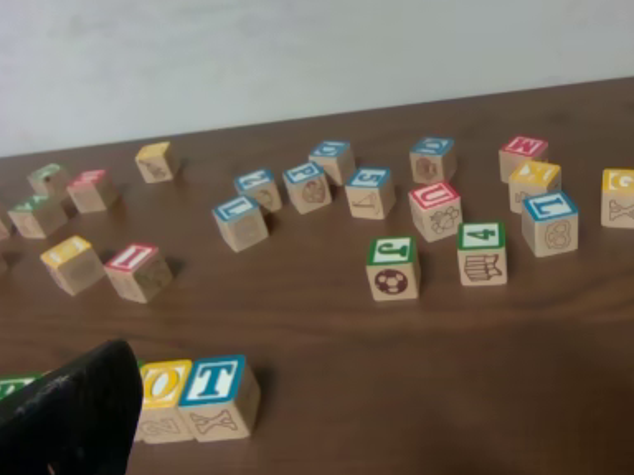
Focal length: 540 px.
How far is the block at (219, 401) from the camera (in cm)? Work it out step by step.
Real size ≈ 4.1 cm
Opposite edges: (219, 358), (219, 439)
Apparent size = 439 - 358 = 81 px
Distance = focal length · real size / apparent size = 540 · 4.1 / 81 = 27.3 cm
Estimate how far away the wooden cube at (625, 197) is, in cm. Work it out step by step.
Real size ≈ 4.0 cm
Opposite edges: (624, 228), (627, 170)
Apparent size = √((627 - 624)² + (228 - 170)²) = 58 px
Distance = focal length · real size / apparent size = 540 · 4.0 / 58 = 37.2 cm
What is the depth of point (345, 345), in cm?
32.5
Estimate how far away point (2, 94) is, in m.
0.640
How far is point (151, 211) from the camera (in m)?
0.505
